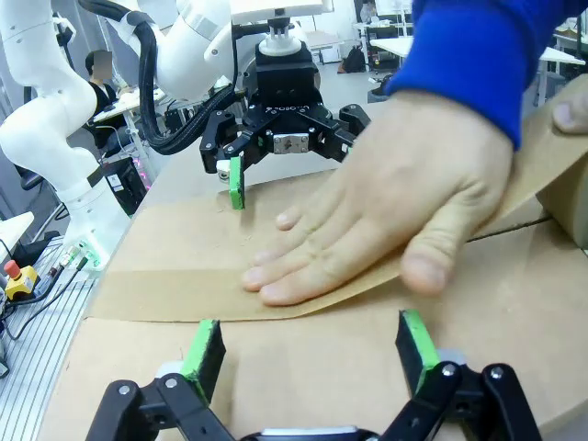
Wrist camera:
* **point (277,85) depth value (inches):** 11.1
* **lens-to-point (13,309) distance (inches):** 23.4
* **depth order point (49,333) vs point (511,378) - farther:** point (49,333)
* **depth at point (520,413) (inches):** 2.7
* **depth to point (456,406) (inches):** 3.5
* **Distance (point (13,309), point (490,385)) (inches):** 36.7
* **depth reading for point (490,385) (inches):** 3.2
